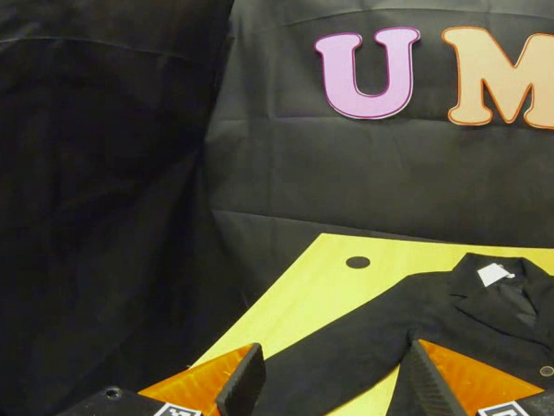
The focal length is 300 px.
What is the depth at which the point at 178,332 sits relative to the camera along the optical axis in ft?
2.568

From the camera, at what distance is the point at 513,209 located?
541 millimetres

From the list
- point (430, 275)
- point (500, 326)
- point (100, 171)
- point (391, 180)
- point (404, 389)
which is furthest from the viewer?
point (391, 180)

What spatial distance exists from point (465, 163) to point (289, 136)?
50.3 cm

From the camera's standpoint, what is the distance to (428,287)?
437mm

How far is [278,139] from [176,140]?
12.26 inches

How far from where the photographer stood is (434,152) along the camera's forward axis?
63.2cm

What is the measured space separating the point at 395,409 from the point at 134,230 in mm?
688

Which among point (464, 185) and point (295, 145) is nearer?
point (464, 185)

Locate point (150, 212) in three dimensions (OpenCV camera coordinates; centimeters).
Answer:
(-34.3, 1.4, 73.7)

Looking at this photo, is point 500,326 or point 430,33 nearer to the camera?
point 500,326

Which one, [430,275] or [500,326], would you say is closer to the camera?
[500,326]

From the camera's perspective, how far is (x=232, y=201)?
3.216 ft

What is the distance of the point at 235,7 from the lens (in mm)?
829

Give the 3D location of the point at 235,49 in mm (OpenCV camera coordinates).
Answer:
(-177, -621, 882)

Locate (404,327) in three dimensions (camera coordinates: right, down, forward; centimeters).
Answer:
(17.2, 19.7, 35.5)

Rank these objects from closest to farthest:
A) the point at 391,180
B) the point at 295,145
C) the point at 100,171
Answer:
the point at 100,171 < the point at 391,180 < the point at 295,145

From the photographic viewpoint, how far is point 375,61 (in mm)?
654

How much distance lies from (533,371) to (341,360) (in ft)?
0.819

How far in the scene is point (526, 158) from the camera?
1.617 ft

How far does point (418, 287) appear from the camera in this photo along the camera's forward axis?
0.442 metres

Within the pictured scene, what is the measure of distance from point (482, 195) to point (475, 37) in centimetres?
46.4

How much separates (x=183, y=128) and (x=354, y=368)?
2.677 feet
